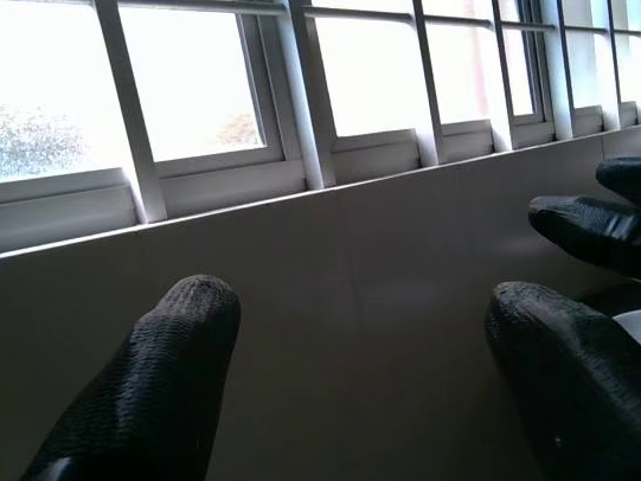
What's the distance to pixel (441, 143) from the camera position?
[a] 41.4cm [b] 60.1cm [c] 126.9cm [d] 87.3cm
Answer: b
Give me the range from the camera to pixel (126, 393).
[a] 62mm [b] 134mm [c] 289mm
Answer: a
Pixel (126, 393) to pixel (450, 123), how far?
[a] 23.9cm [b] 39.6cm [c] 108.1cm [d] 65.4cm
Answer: d
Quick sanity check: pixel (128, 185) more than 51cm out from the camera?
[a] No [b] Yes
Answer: a
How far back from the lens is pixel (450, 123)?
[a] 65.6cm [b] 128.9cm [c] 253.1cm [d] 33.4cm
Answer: a
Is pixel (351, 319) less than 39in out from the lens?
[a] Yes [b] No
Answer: a
